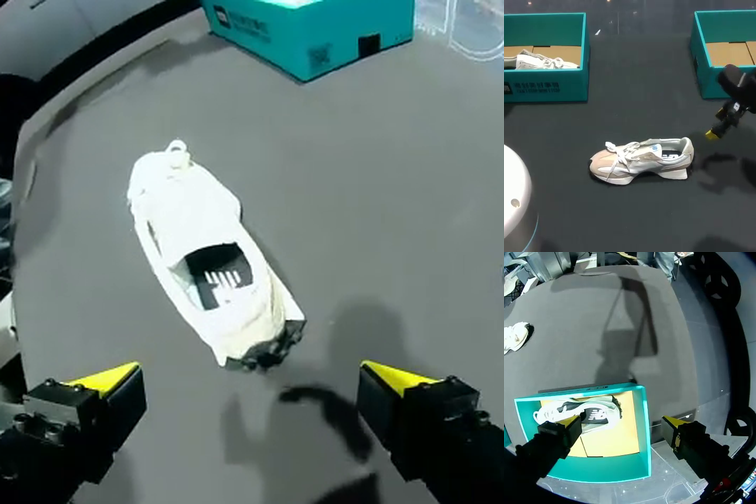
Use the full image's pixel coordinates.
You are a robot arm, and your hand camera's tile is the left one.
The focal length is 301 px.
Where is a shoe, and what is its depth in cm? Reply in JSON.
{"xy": [213, 277], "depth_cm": 28.3}
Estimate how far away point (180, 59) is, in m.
0.552
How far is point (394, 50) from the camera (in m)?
0.419
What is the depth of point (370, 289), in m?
0.282
